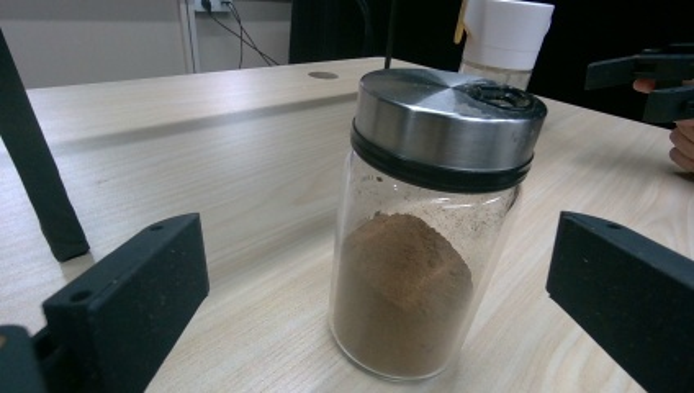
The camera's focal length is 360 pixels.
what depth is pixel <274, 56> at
71.2 in
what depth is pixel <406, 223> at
4.3 in
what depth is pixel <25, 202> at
8.9 in
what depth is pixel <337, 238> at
5.4 in
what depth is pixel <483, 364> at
6.0 in
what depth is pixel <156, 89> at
17.3 in
